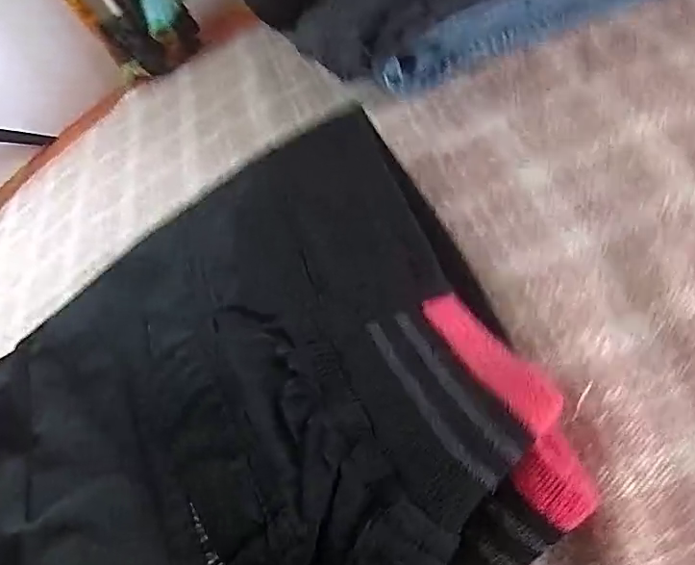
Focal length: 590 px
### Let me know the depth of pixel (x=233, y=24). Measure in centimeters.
46.0

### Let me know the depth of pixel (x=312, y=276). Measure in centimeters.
18.9

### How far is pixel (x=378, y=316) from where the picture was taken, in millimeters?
164

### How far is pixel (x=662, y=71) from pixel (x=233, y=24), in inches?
13.9

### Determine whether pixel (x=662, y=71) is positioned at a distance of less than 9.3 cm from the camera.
nope

